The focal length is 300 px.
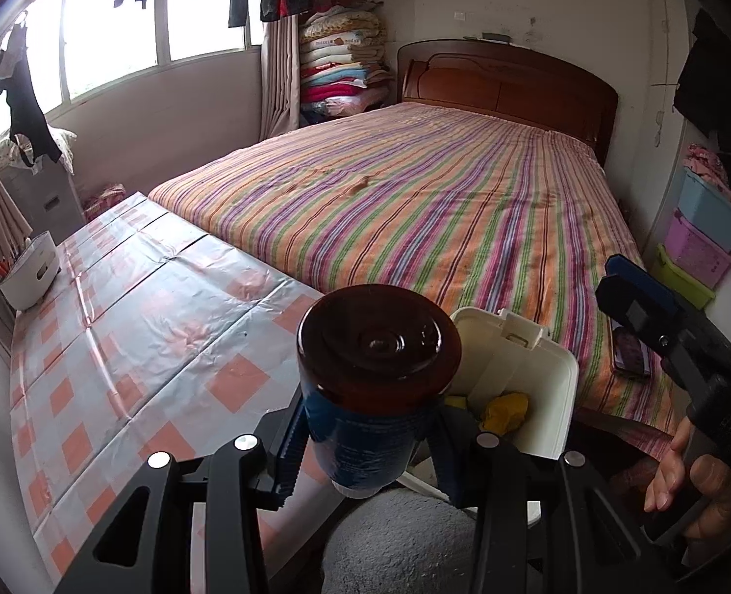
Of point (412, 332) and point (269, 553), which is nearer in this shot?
point (412, 332)

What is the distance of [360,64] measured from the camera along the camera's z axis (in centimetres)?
177.6

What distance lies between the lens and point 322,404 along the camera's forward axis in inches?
2.72

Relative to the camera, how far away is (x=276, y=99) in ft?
6.721

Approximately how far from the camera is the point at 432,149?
886mm

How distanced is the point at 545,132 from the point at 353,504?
84.47 inches

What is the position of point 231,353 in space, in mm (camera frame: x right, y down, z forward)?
(-152, 63, 312)

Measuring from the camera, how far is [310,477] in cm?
21.3

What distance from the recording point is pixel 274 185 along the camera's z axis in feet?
2.191

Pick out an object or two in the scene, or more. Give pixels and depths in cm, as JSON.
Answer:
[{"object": "brown bottle", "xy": [377, 368], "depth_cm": 6.8}, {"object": "white bin", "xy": [558, 397], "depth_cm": 27.8}]

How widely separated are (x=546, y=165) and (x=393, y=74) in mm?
1830

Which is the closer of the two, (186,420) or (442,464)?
(442,464)

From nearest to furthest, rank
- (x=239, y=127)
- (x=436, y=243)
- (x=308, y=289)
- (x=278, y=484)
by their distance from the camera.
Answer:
(x=278, y=484)
(x=308, y=289)
(x=436, y=243)
(x=239, y=127)

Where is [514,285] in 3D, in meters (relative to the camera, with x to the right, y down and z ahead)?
(0.209, -0.018, 0.385)

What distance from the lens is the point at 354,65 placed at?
1.779 m

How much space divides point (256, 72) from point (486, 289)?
104.14 inches

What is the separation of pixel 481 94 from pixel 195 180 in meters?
1.956

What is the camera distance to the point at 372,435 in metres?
0.070
